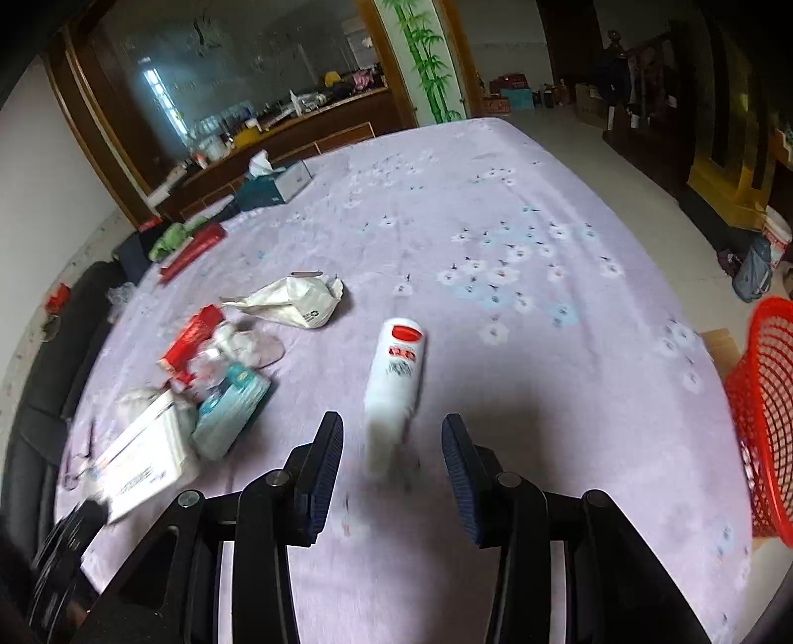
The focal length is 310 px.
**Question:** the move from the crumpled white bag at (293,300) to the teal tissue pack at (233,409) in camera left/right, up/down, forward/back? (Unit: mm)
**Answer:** 39 millimetres to the left, then 82 millimetres down, then 30 millimetres back

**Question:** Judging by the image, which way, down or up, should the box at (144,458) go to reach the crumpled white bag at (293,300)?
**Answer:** up

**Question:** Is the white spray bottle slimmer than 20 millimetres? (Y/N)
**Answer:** N

